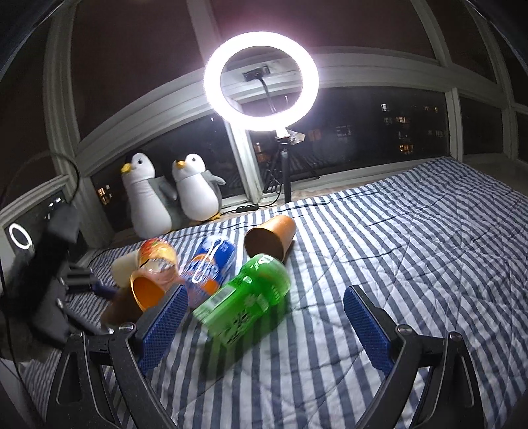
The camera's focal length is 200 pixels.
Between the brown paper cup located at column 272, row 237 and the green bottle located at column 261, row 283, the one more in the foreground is the green bottle.
